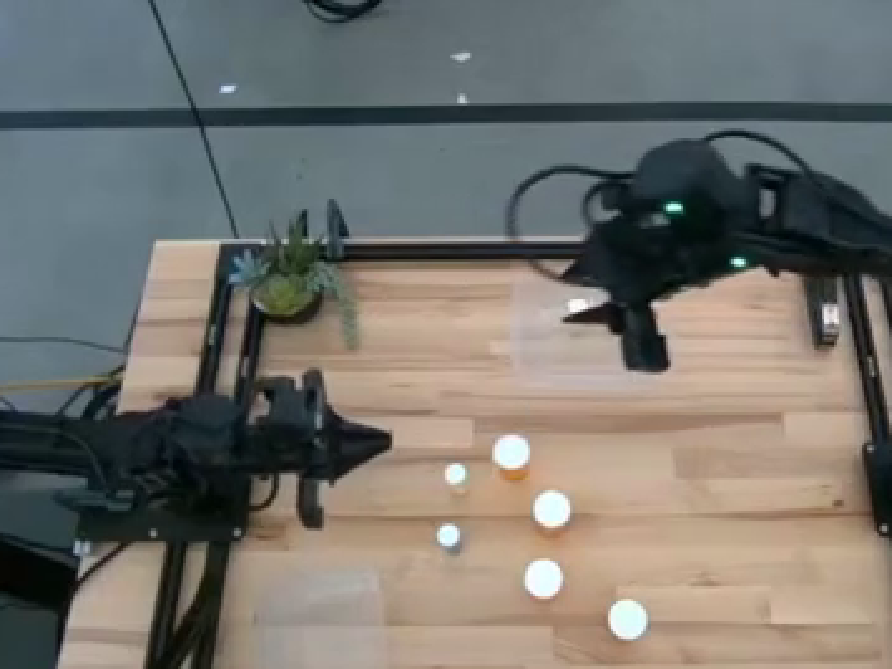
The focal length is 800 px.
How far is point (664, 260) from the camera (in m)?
0.698
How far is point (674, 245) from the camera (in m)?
0.692
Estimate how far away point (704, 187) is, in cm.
61.8
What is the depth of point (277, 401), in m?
0.819
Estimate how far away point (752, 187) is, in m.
0.643
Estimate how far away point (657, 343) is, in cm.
72.1
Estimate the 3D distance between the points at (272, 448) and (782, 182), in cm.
57.0
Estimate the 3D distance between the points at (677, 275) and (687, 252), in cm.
2.1
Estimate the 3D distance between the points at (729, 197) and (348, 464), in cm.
51.0
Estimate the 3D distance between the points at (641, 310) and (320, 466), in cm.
38.4
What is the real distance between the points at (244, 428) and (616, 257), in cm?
45.7
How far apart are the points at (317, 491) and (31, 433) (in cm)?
30.2
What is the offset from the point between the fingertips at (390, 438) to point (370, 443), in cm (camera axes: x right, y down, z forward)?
-1.9, 0.4, -1.8
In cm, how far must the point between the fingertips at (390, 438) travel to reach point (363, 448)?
3.6
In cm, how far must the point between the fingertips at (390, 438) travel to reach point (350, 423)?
4.7
